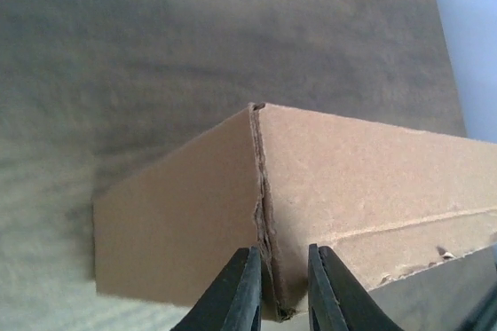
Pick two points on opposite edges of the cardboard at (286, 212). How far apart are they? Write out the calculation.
Physical size ~ 21.8 cm
Edge pixels: (111, 189), (496, 241)
Apparent size = sqrt((496 - 111)**2 + (241 - 189)**2) = 388 px
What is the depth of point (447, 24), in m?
0.745
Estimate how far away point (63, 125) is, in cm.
23.2
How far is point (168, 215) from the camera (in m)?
0.145
